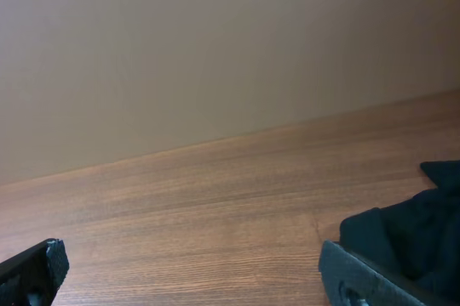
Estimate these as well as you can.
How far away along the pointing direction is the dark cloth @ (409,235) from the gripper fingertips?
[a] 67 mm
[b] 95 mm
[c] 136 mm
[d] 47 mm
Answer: [c] 136 mm
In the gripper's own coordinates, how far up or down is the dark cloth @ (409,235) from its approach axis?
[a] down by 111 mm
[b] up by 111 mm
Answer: [a] down by 111 mm
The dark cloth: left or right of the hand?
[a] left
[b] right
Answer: [b] right
